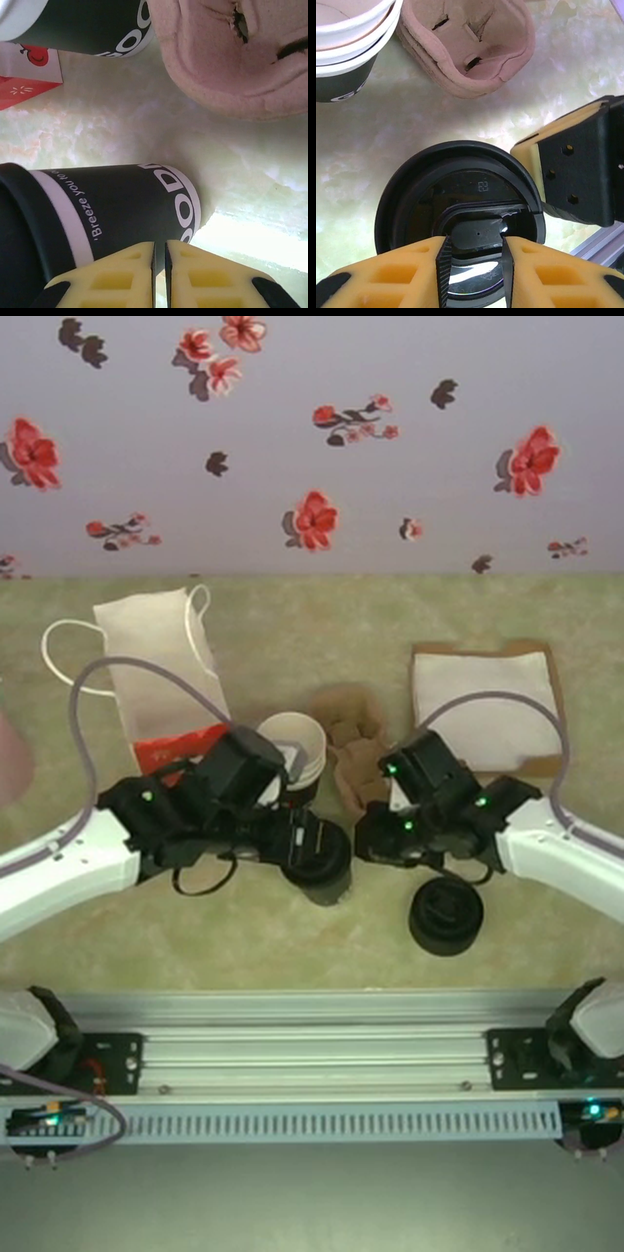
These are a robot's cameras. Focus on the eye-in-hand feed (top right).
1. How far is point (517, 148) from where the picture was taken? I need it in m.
0.156 m
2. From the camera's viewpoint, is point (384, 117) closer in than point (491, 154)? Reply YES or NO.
NO
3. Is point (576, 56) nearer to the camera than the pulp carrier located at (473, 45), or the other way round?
the pulp carrier located at (473, 45)
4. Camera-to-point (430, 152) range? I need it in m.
0.124 m
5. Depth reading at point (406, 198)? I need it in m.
0.121 m
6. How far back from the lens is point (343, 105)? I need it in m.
0.214 m
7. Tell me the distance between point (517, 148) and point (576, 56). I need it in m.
0.241 m
